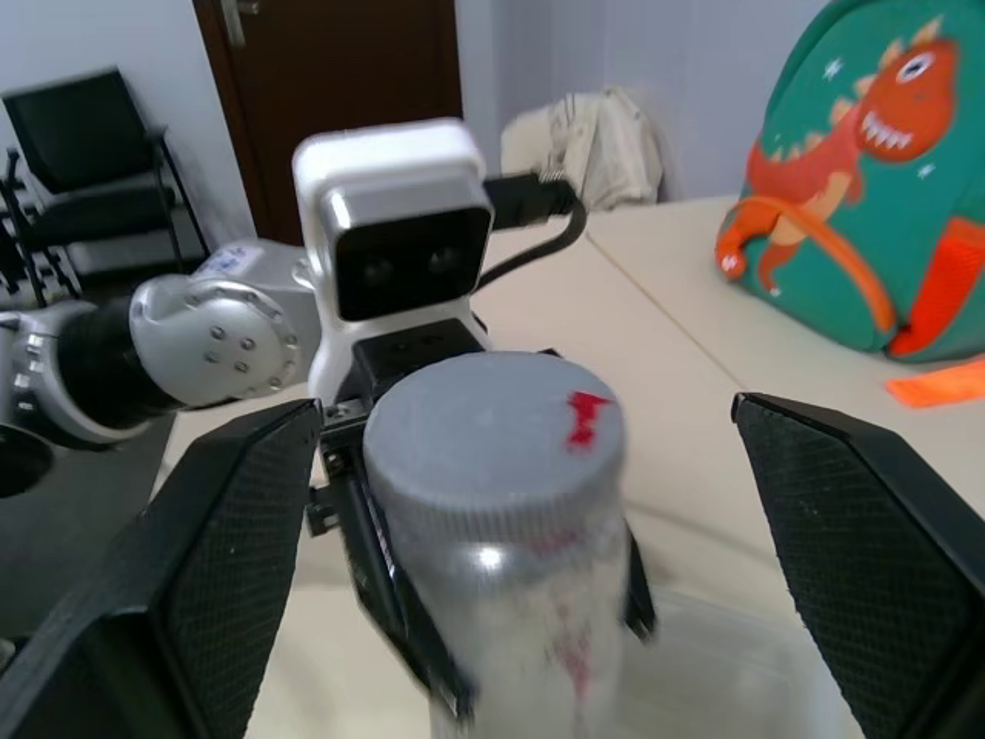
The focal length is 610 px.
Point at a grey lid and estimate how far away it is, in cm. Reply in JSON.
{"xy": [484, 453], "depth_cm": 10.4}
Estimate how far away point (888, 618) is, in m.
0.07
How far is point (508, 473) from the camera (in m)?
0.10
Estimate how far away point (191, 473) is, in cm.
6.9
